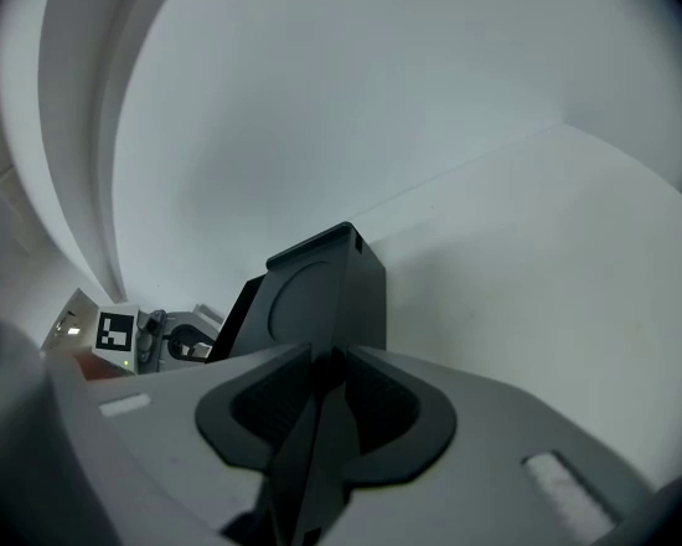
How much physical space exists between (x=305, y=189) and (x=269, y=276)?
0.19 m

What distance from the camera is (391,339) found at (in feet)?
0.55

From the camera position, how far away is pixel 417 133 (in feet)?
0.73

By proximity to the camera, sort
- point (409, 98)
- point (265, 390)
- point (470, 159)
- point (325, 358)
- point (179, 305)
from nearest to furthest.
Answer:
point (265, 390) → point (325, 358) → point (409, 98) → point (470, 159) → point (179, 305)

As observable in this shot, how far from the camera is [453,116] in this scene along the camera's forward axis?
0.19m

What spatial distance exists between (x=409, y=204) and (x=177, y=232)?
2.103 ft

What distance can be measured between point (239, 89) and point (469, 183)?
14.37 inches

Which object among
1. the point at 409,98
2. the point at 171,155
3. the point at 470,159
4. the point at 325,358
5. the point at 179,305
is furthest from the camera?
the point at 179,305

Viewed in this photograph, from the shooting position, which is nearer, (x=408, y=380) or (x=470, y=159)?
(x=408, y=380)

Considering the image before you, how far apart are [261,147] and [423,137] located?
263mm

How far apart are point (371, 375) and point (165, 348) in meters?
0.30

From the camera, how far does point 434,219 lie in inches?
8.57

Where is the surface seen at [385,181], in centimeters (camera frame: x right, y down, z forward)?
(7.6, -15.2, 29.0)

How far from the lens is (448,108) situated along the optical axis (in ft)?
0.61

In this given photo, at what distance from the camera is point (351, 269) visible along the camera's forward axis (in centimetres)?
15.0

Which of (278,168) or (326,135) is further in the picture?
(278,168)

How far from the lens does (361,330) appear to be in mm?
142

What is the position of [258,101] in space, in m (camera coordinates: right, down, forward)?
(-0.122, -0.258, 0.201)

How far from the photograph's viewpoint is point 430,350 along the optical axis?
0.14 m

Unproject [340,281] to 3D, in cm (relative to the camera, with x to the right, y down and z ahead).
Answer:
(0.0, 0.6, 14.3)

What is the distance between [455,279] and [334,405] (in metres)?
0.14

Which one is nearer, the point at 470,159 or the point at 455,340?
the point at 455,340

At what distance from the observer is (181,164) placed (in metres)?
0.28
